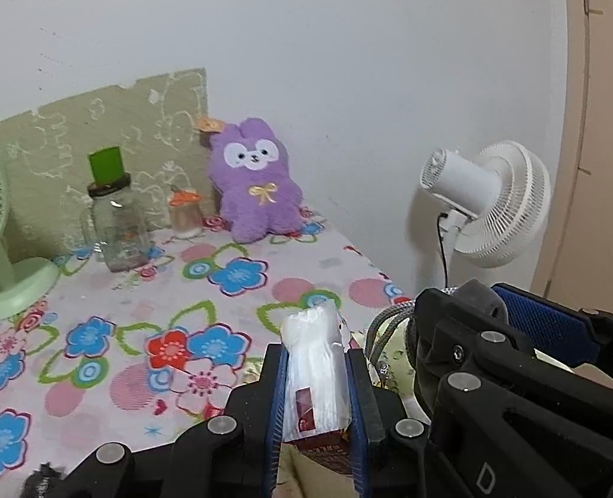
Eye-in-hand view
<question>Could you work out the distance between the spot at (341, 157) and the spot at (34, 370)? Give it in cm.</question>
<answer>67.4 centimeters.</answer>
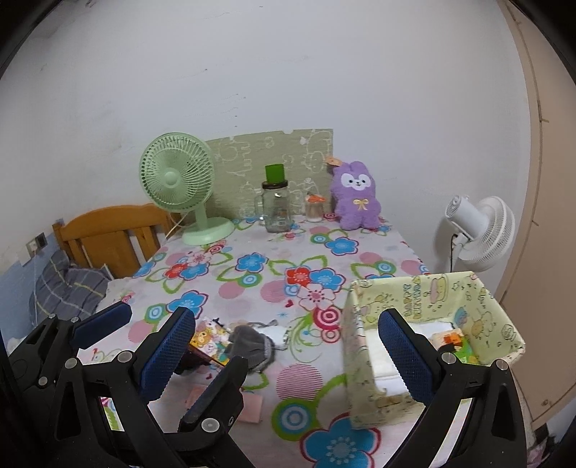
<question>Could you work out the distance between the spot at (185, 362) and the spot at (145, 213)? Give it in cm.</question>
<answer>69.7 centimeters.</answer>
